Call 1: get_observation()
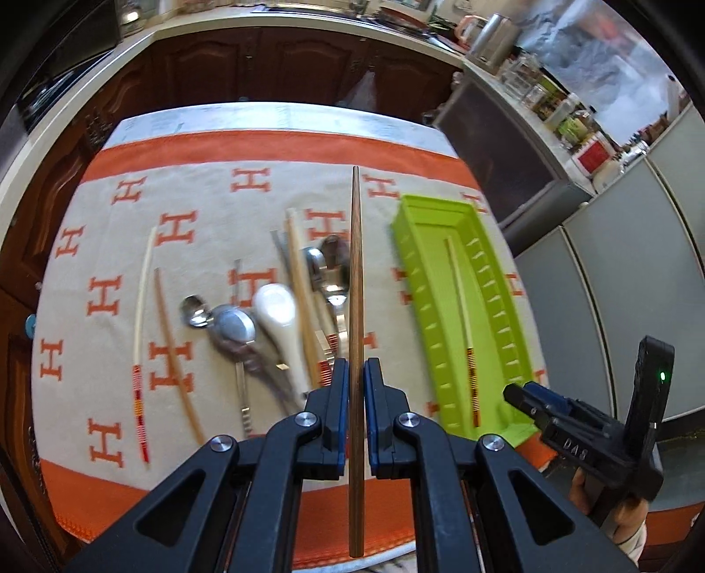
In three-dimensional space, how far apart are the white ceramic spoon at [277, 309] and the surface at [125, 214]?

Approx. 23.7 cm.

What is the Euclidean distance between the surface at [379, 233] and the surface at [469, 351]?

Approx. 17.5 cm.

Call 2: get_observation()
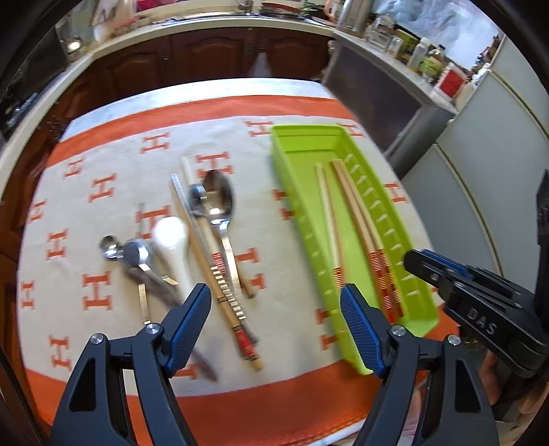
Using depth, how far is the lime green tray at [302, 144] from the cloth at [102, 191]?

Approx. 30.1 cm.

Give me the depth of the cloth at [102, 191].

Approx. 22.5 cm.

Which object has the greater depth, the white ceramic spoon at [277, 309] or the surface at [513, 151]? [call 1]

The surface at [513, 151].

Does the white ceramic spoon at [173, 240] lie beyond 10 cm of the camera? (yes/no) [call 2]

Yes.

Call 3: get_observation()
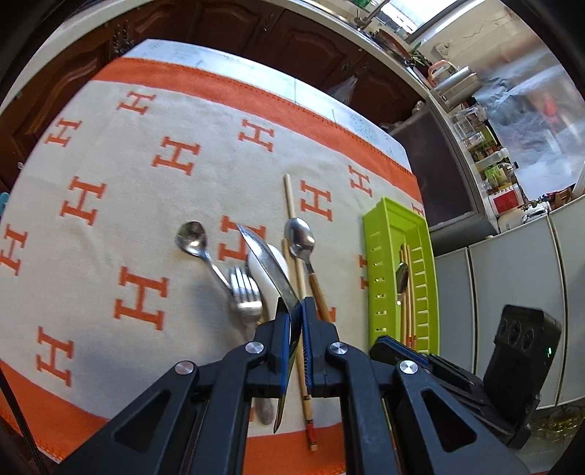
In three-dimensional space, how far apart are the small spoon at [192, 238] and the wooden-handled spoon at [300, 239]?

Approx. 10.8 cm.

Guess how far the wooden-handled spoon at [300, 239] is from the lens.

Approx. 23.3 cm.

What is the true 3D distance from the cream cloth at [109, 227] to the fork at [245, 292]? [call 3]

Approx. 14.0 cm.

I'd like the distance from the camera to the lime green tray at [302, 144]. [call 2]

Approx. 28.8 cm.

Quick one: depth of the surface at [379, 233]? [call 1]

Approx. 31.6 cm.

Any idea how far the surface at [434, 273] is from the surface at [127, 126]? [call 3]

Approx. 45.8 cm.

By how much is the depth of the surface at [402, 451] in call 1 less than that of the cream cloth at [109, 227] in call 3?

8.4 cm.

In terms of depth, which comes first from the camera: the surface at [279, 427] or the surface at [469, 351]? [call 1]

The surface at [279, 427].

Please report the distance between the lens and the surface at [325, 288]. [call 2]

Approx. 20.2 cm.

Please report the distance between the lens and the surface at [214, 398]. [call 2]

Approx. 15.2 cm.

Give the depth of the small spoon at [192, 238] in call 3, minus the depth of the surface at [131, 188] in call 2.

-5.0 cm.

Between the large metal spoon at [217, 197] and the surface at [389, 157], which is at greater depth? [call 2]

The surface at [389, 157].

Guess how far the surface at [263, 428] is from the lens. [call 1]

Approx. 20.5 cm.

